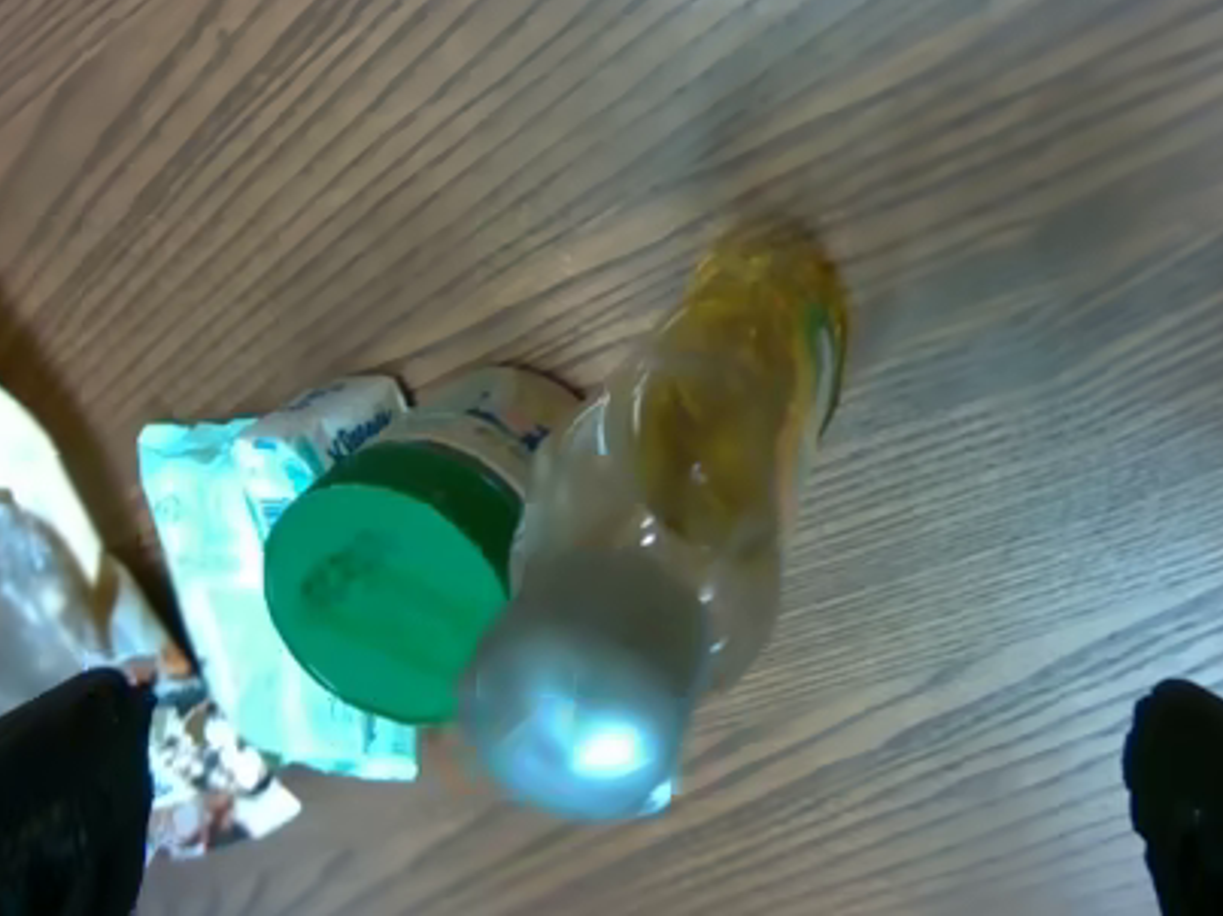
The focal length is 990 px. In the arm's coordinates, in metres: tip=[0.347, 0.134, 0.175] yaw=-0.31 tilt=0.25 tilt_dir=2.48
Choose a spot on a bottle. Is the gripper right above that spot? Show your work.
Bottle: pixel (641, 614)
Where the gripper would land: (792, 370)
Offset right in the image ~ -0.010 m
Offset up in the image ~ -0.009 m
Image right, in the arm's axes = (cos(yaw), sin(yaw)) = (cos(-0.31), sin(-0.31)) = (0.952, -0.305)
Image up, in the arm's axes = (-sin(yaw), cos(yaw)) = (0.305, 0.952)
Move = offset right * image right + offset up * image up = -0.010 * (0.952, -0.305) + (-0.009) * (0.305, 0.952) = (-0.012, -0.006) m
Goal = tip + move = (0.347, 0.134) + (-0.012, -0.006) = (0.335, 0.128) m
Length of the move = sqrt((-0.012)**2 + (-0.006)**2) = 0.013 m
Lined up (within 0.02 m)? 0.013 < 0.02, so yes
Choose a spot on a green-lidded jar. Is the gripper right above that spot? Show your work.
Green-lidded jar: pixel (389, 538)
Where the gripper would land: (792, 370)
Offset right in the image ~ -0.089 m
Offset up in the image ~ -0.047 m
Image right, in the arm's axes = (cos(yaw), sin(yaw)) = (cos(-0.31), sin(-0.31)) = (0.952, -0.305)
Image up, in the arm's axes = (-sin(yaw), cos(yaw)) = (0.305, 0.952)
Move = offset right * image right + offset up * image up = -0.089 * (0.952, -0.305) + (-0.047) * (0.305, 0.952) = (-0.099, -0.018) m
Goal = tip + move = (0.347, 0.134) + (-0.099, -0.018) = (0.248, 0.116) m
Length of the move = sqrt((-0.099)**2 + (-0.018)**2) = 0.101 m
Lined up (within 0.02 m)? 0.101 >= 0.02, so no
